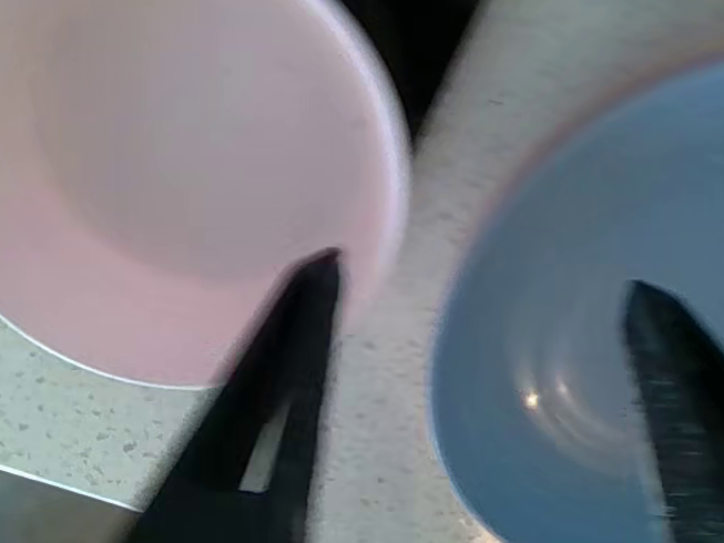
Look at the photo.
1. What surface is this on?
A pale speckled countertop
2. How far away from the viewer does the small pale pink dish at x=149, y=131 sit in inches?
8.6 inches
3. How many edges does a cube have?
A cube has 12 edges.
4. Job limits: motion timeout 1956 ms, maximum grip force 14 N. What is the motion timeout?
The motion timeout is 1956 ms.
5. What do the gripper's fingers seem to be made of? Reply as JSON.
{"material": "plastic"}
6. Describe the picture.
Two dark gripper fingers reach over a pink dish and a blue dish on a pale speckled surface.
